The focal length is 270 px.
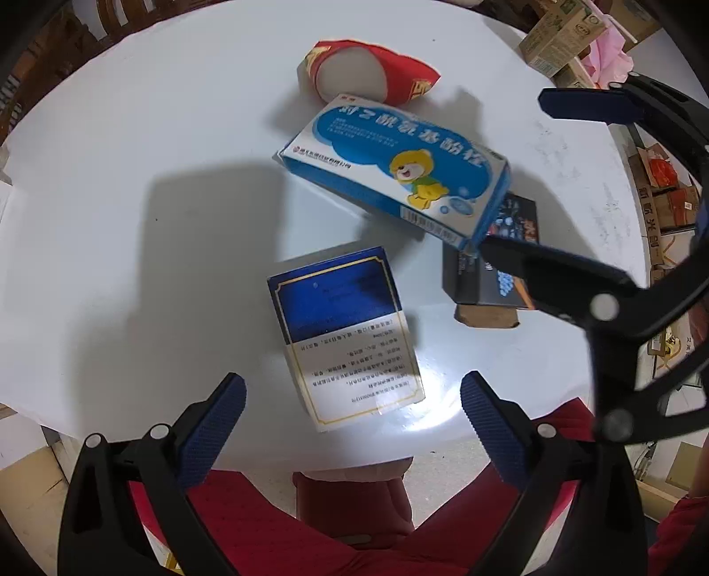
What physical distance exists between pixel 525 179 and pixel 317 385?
0.209m

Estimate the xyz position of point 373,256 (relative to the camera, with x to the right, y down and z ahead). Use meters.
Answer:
(0.010, -0.020, 0.133)

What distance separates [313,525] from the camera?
0.390m

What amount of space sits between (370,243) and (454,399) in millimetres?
112

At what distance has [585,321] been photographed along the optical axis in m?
0.052

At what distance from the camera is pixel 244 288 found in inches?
5.73

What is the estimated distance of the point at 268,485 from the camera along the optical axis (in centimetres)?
64.2

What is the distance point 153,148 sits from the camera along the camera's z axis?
0.137 meters

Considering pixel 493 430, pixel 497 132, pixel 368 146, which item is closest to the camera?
pixel 493 430

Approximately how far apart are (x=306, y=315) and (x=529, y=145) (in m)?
0.229

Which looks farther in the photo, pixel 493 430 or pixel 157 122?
pixel 157 122

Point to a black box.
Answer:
[492, 270]

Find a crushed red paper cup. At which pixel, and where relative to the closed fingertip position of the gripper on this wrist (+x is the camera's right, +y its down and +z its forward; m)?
(372, 72), offset (0.012, -0.165, -0.013)

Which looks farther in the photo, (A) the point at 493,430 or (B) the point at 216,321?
(B) the point at 216,321

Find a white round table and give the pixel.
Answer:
(133,154)

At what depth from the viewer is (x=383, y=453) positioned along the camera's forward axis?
15.7 centimetres

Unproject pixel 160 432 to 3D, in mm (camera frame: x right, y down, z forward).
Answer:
(-60, 42, 61)

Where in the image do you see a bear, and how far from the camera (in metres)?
[394, 173], 0.117 metres

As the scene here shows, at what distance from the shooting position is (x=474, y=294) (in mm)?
139

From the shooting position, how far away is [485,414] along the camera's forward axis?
8.4 cm

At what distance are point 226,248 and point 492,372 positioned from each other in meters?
0.187
